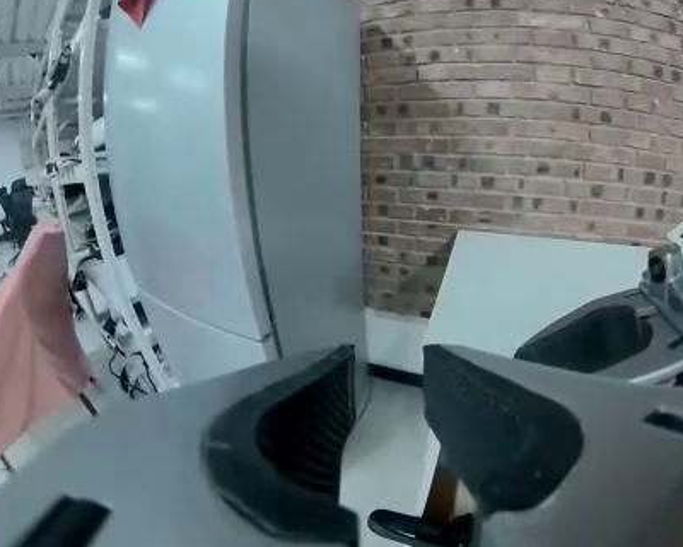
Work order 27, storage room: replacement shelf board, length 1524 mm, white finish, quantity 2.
For this image, determine the depth of the brick wall at 574,43. [meters] A rough figure will do. Use a full sentence. The brick wall at 574,43 has a depth from the camera of 0.37 meters.
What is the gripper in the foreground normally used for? It is used for grasping and holding objects.
What's the camera depth reading for point 190,111? [meters] A rough figure will do. Tell me briefly. The depth of point 190,111 is 0.33 meters.
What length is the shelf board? The shelf board is 1524 mm long.
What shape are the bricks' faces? The bricks' faces are rectangular.
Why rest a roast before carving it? Resting lets the juices settle so the meat stays moist when it is cut.
distance from point 598,127 to the brick wall at 574,43? [meters] A rough figure will do. Use a full sentence. The straight-line distance between point 598,127 and the brick wall at 574,43 is 0.27 meters.
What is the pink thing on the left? It looks like a piece of draped pink cloth.
